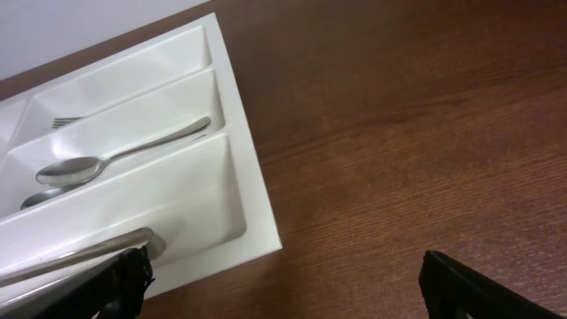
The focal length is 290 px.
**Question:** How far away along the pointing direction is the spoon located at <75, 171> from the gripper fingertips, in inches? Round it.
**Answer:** 8

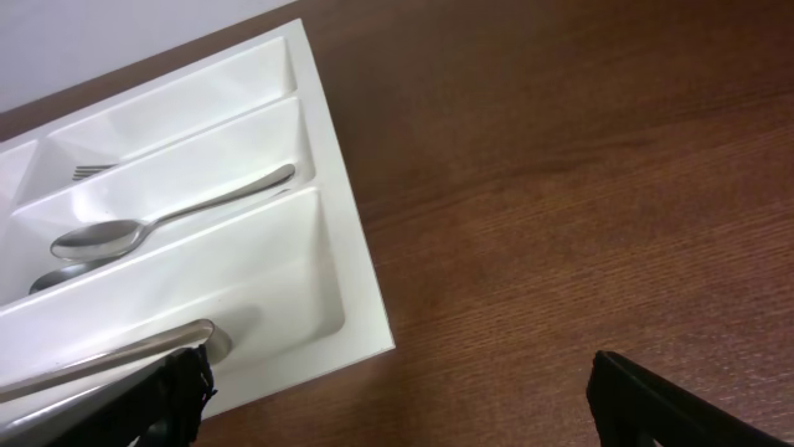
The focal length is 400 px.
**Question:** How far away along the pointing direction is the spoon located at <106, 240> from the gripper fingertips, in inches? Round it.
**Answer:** 8

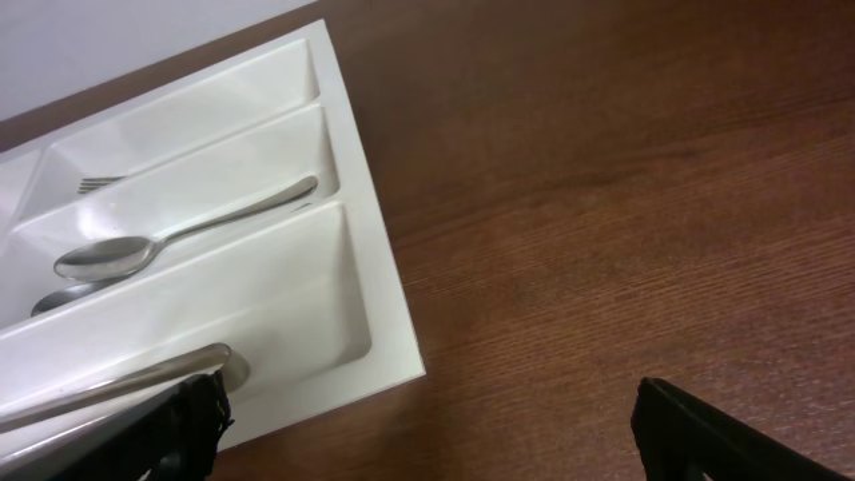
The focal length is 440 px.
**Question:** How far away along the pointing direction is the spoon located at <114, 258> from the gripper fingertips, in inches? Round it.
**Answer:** 8

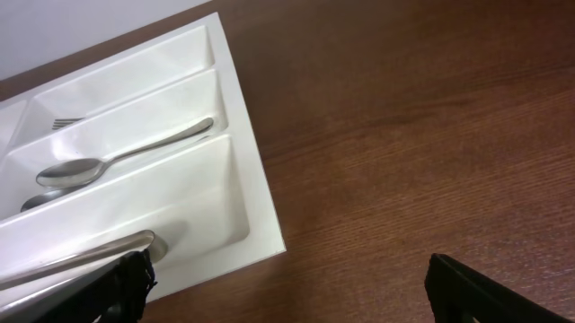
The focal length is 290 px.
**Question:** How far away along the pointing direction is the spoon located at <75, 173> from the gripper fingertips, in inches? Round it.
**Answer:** 8

